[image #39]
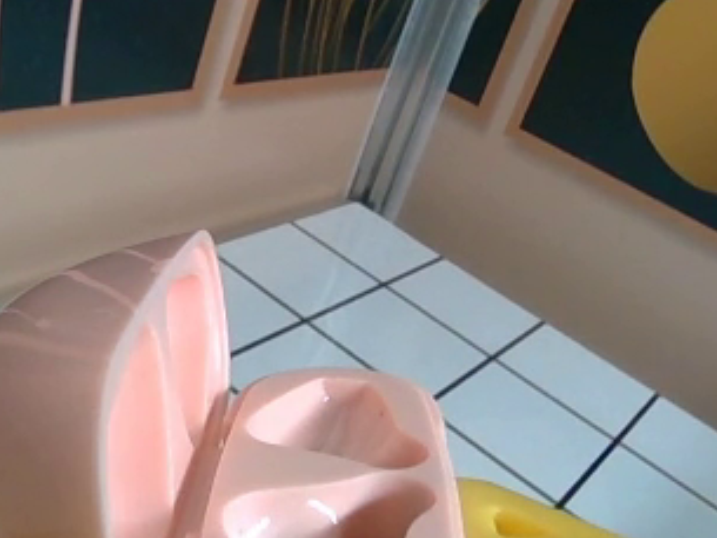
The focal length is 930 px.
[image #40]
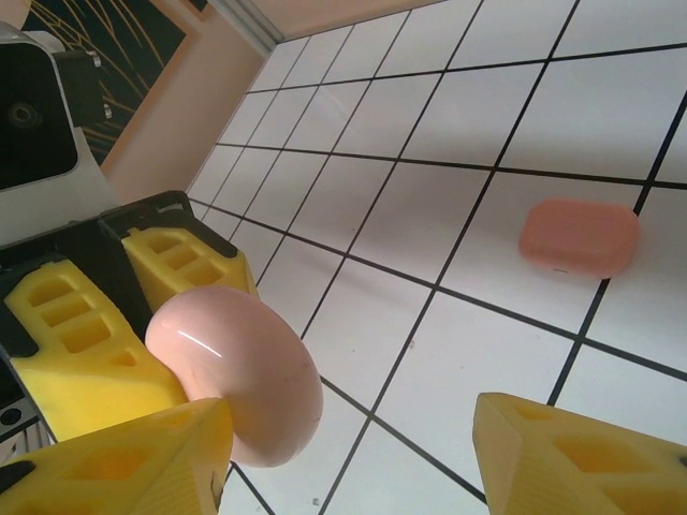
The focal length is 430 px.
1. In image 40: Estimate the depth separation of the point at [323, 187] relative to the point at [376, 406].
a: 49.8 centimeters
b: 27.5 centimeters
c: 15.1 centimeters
c
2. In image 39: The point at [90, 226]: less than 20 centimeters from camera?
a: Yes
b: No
b
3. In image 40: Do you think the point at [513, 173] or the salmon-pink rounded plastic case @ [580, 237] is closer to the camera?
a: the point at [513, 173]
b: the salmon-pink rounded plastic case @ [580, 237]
b
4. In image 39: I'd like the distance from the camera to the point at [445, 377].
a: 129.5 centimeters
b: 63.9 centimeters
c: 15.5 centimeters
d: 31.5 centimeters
b
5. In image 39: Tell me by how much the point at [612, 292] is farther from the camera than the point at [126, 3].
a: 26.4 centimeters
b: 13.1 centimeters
a
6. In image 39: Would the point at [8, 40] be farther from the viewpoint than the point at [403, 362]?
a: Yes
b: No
b
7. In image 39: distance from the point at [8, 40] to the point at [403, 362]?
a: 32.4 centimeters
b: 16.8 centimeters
a
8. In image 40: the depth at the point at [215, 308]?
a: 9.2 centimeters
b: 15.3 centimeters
a
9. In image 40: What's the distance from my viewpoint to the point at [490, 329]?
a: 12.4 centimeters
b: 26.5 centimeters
b
